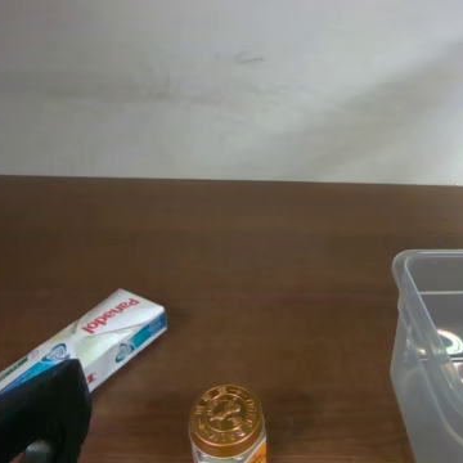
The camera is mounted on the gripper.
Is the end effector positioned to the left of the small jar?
Nope.
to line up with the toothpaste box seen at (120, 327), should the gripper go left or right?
Left.
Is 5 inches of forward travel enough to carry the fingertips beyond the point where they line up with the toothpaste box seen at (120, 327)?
Nope.
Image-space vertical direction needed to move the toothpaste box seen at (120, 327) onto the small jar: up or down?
Down.
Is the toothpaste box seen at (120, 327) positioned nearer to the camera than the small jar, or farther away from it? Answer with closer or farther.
Farther.
